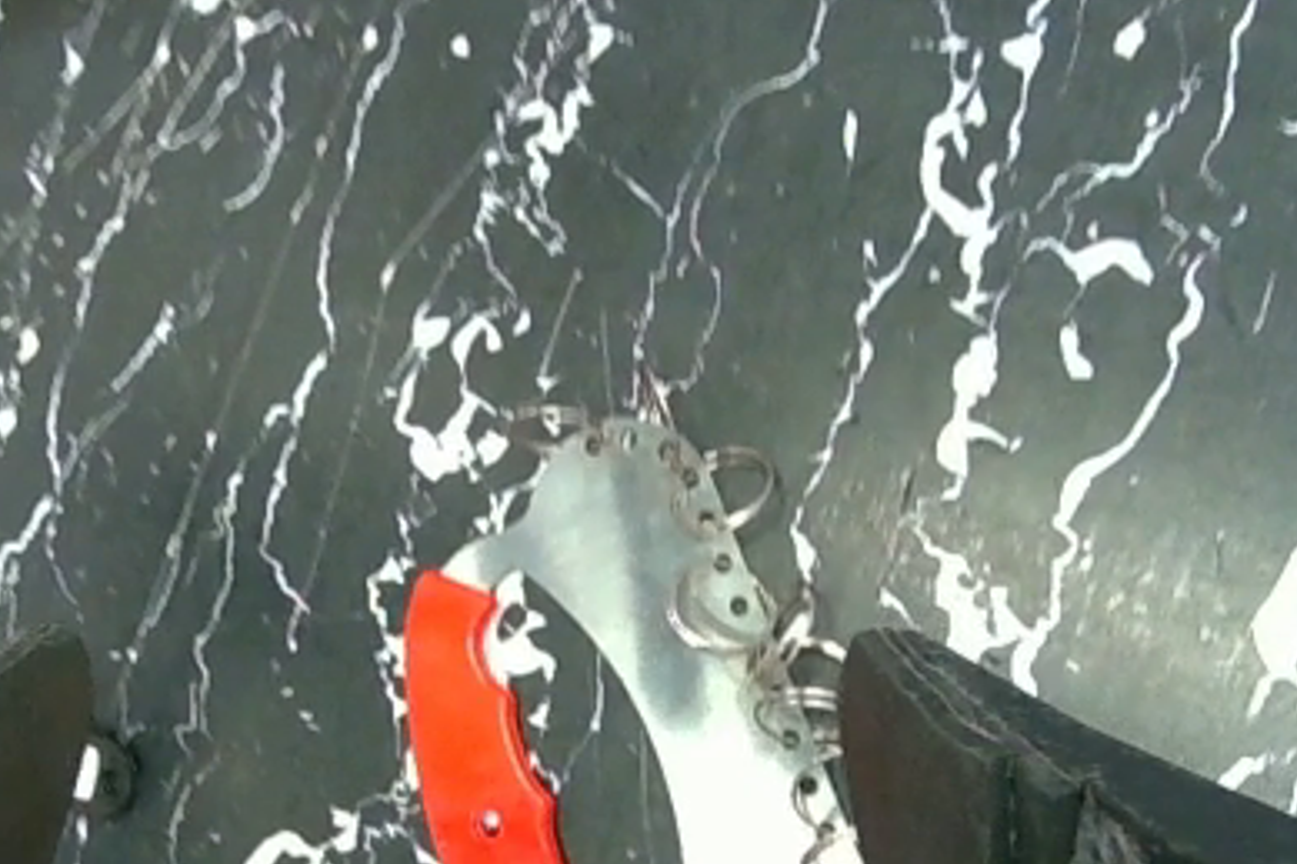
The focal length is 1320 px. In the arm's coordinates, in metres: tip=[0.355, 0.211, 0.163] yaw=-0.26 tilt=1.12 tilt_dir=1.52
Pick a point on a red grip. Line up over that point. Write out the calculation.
Red grip: at (488, 805)
Going straight down, the gripper lands at: (742, 701)
Gap right in the image: about -0.057 m
Gap up in the image: about -0.021 m
Image right, in the arm's axes = (cos(yaw), sin(yaw)) = (cos(-0.26), sin(-0.26)) = (0.966, -0.257)
Image up, in the arm's axes = (-sin(yaw), cos(yaw)) = (0.257, 0.966)
Move = gap right * image right + gap up * image up = -0.057 * (0.966, -0.257) + (-0.021) * (0.257, 0.966) = (-0.060, -0.006) m
New position = tip + move = (0.355, 0.211) + (-0.060, -0.006) = (0.295, 0.205) m
Length of the move = sqrt((-0.060)^2 + (-0.006)^2) = 0.060 m
Lined up before the move (within 0.02 m)? 0.060 >= 0.02, so no
